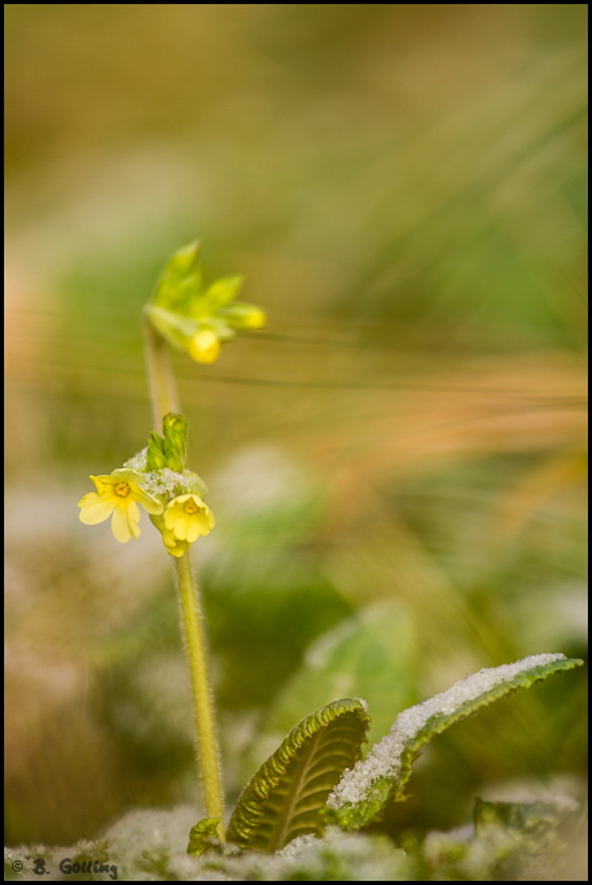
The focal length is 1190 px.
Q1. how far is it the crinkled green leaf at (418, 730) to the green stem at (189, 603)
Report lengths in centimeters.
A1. 4.4

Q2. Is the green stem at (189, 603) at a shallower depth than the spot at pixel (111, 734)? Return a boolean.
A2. true

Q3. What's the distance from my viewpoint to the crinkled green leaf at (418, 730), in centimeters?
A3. 18.9

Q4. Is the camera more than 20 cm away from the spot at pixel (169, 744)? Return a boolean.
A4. true

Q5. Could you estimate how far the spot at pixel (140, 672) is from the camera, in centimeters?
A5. 25.5

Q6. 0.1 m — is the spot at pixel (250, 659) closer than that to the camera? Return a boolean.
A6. false

